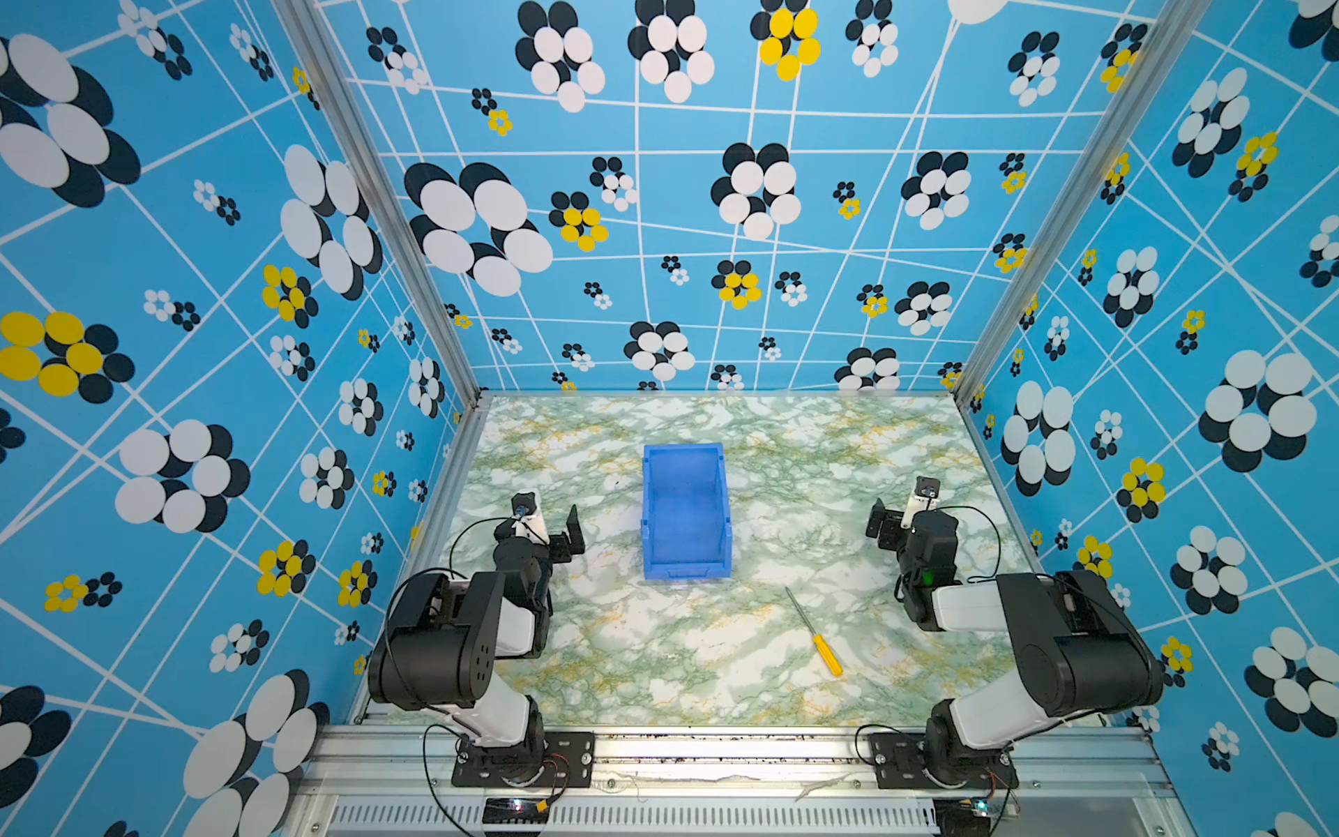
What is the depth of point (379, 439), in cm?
92.5
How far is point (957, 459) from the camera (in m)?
1.103
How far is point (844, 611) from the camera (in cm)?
89.4
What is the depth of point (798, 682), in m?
0.825
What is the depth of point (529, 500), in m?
0.782
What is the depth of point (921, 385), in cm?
124.1
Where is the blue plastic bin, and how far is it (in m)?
(685, 507), 1.027 m
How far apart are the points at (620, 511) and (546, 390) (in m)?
0.407
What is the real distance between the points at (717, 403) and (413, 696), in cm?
87.8
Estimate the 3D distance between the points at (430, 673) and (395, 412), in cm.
65.6
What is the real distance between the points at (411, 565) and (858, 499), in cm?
89.7
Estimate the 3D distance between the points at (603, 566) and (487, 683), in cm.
46.2
